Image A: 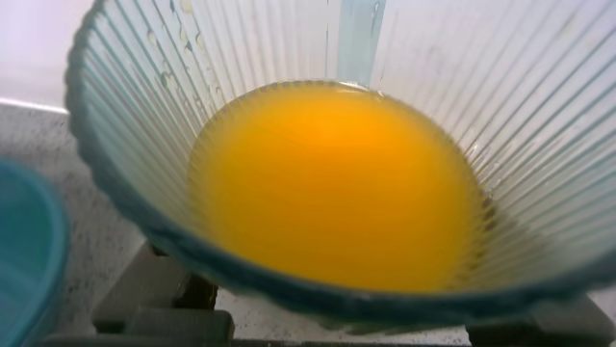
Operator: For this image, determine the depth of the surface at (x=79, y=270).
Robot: 20.3 centimeters
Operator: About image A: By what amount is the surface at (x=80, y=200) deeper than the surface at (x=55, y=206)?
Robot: 9.3 centimeters
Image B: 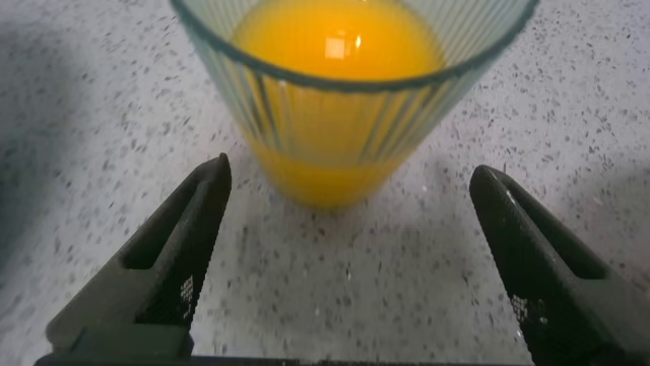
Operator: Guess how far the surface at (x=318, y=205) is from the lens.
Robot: 15.8 centimeters
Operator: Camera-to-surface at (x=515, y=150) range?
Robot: 17.9 centimeters
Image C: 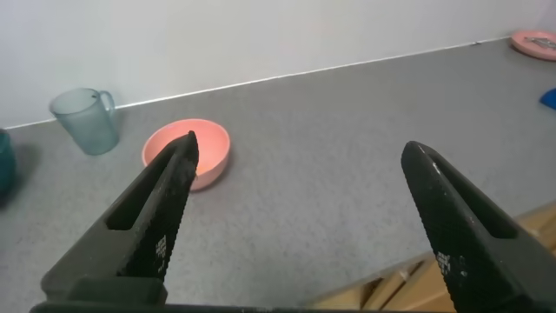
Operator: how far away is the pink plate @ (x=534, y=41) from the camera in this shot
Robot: 93.1 centimeters
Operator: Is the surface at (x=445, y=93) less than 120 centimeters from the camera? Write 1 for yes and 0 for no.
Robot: 1
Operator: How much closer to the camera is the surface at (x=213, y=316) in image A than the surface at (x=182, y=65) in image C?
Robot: 61.2 centimeters
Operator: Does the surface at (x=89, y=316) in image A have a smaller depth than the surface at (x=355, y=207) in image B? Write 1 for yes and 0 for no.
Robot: 0
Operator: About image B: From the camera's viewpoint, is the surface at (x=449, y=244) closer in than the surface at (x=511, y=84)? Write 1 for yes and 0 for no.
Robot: 1
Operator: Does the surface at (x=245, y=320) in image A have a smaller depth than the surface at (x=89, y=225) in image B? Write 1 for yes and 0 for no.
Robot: 0
